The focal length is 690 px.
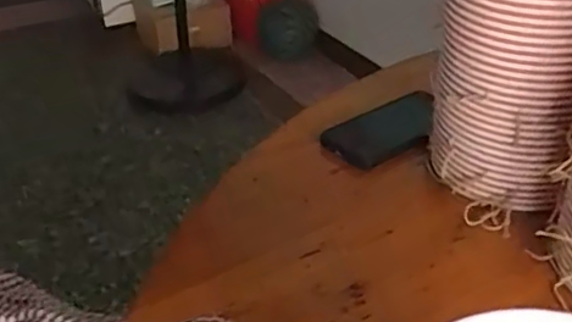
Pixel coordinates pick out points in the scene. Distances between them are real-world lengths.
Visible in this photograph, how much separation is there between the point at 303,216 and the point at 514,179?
19.3 centimetres

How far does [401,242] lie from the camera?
59.8 centimetres

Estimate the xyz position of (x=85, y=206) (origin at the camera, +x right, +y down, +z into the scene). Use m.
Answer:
(-0.584, 0.132, 2.084)

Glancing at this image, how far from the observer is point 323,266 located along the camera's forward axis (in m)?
0.577

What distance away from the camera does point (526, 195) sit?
60.5 centimetres

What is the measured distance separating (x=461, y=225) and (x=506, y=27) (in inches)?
7.02

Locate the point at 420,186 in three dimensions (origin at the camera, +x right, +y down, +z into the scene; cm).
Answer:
(13.3, 2.4, 66.8)

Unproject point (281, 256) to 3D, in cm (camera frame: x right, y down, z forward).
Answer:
(-0.3, 8.1, 59.0)

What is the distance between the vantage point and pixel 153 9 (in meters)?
2.816

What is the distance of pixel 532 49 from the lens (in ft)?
1.808

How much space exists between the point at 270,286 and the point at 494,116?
0.238m

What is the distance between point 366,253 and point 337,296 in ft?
0.187

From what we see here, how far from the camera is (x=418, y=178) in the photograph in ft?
2.221

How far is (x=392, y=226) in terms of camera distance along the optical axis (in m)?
0.613

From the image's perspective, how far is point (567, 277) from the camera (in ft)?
1.715

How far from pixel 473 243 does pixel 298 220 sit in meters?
0.158

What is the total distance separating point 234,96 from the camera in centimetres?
242.7

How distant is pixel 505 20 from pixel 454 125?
10.8 centimetres
